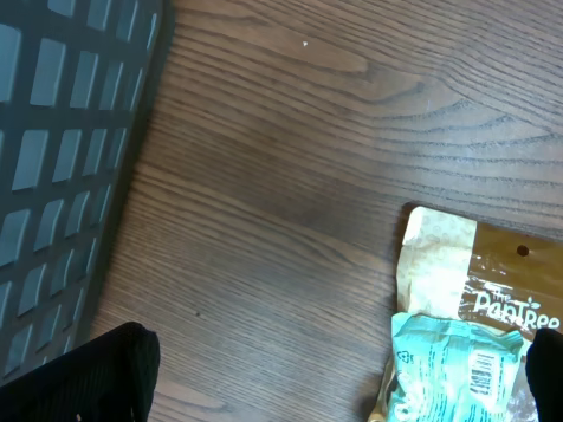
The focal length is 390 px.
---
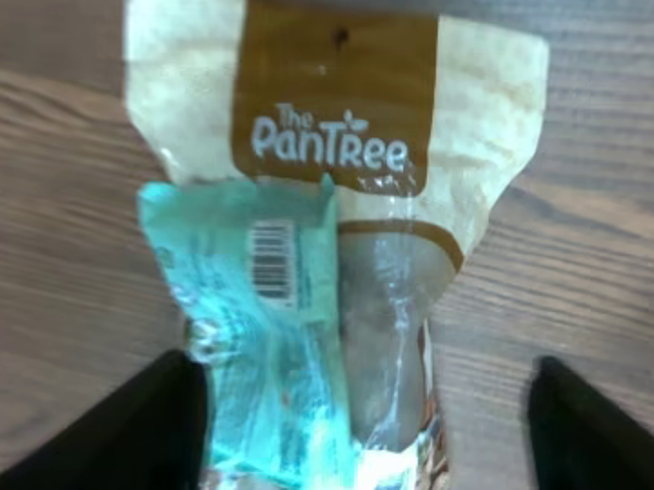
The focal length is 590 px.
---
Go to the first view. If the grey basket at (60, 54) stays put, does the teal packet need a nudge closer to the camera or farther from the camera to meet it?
closer
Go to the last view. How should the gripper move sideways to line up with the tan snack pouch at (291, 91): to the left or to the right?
left
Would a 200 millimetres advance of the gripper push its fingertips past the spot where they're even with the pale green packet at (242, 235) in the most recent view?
yep
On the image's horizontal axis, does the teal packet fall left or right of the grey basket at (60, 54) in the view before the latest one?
right
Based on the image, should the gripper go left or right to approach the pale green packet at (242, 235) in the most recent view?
left
